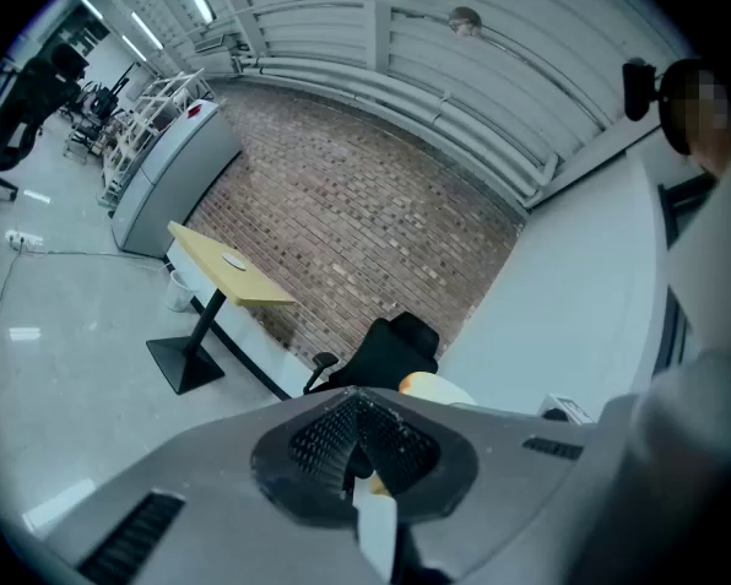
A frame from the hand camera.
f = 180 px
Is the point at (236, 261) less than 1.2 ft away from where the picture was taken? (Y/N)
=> N
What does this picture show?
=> A wide-angle, tilted view from a gripper shows a room with a brick surface, a yellow-topped table on a black stand, a black chair, a grey cabinet and a shiny pale floor.
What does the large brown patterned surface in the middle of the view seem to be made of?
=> It seems to be made of bricks.
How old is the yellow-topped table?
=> Can't tell from the photo.
